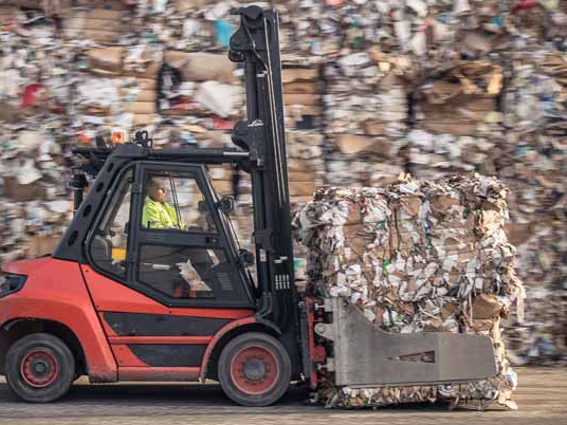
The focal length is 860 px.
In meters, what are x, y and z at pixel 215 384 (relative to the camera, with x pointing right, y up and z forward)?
(-0.59, -1.46, 7.33)

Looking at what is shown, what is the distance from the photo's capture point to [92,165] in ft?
21.7

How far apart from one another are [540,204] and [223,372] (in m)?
4.36

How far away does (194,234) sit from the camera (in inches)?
242

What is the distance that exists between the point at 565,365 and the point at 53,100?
5857mm

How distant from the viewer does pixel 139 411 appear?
19.5ft

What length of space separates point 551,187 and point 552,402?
3071mm

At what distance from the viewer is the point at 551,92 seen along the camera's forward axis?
9092mm

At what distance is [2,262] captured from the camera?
8667 mm

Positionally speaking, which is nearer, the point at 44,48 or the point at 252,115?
the point at 252,115

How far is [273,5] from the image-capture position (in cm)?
920

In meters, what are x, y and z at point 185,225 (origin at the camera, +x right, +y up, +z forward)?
(-0.72, -0.10, 6.20)

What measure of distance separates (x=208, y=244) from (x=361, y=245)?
1086mm

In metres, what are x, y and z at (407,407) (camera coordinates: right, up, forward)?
(0.87, -1.38, 6.23)

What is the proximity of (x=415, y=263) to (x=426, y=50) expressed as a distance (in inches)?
149

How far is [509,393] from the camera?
619 cm

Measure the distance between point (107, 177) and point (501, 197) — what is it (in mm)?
2838

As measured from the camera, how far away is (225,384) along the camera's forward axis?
612 centimetres

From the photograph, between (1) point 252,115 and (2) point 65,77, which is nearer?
(1) point 252,115

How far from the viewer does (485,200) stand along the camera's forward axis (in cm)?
619
